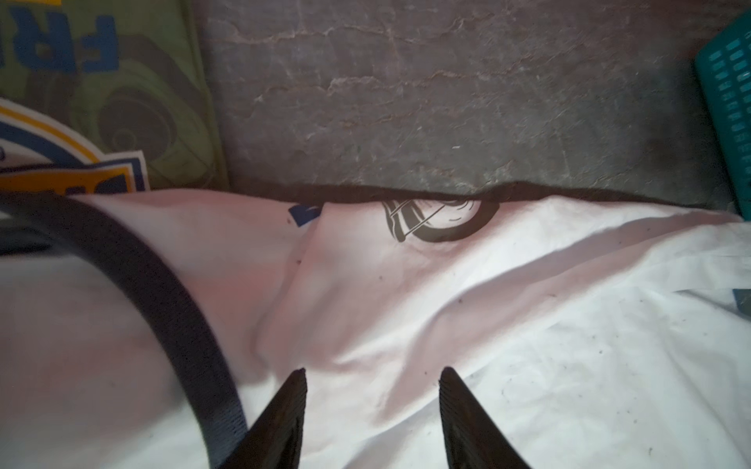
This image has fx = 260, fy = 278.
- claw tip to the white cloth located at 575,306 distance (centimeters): 18.5
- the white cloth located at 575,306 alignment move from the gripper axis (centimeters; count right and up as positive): 15.4, -4.8
